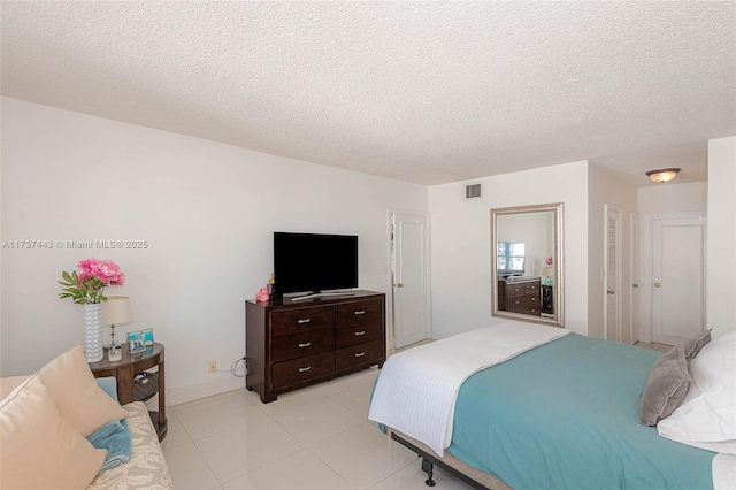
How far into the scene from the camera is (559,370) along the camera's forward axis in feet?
7.24

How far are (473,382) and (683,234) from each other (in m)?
5.22

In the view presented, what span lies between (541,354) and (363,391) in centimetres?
182

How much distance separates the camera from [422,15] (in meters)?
1.55

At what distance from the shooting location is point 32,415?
1.30m

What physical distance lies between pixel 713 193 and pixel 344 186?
373cm

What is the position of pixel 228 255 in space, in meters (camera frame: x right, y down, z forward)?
(-1.41, 0.11, 3.55)

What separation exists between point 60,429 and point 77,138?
233 cm

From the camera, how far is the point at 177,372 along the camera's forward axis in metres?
3.25

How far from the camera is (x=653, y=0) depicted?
1461mm

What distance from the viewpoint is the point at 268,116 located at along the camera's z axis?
8.99 feet

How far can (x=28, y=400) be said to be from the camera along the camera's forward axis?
4.41 ft

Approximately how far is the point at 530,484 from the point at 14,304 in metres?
3.46

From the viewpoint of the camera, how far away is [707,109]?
257 cm

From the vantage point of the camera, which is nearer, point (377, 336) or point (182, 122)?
point (182, 122)

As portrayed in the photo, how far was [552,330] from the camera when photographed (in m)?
3.22

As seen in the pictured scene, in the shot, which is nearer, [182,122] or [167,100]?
[167,100]

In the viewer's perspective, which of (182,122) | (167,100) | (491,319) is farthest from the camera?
(491,319)

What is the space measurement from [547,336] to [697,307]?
3.81m

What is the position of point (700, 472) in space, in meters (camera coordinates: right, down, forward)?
(1.22, 0.83, 1.29)

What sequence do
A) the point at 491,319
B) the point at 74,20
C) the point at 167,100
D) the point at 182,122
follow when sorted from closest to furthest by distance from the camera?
the point at 74,20, the point at 167,100, the point at 182,122, the point at 491,319

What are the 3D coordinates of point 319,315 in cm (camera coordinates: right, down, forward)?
(-51, 74, 367)

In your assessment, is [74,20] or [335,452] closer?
[74,20]
